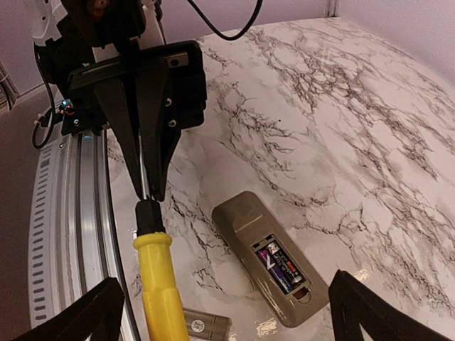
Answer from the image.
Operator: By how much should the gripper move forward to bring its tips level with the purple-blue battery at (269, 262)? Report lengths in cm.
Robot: 7.4 centimetres
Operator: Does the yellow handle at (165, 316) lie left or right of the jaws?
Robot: Left
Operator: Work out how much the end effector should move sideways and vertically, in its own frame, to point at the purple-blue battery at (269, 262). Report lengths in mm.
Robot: Right by 37 millimetres, then down by 66 millimetres
